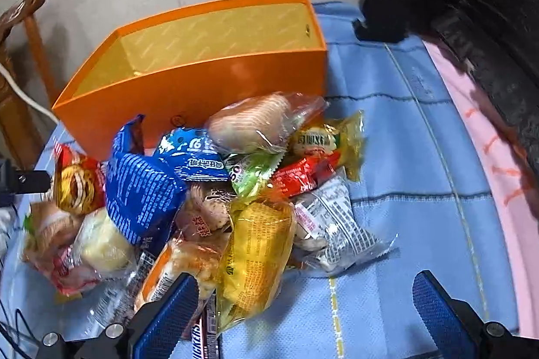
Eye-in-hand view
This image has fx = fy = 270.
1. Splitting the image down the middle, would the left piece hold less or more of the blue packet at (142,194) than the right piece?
more
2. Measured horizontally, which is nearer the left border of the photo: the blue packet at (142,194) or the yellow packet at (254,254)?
the blue packet
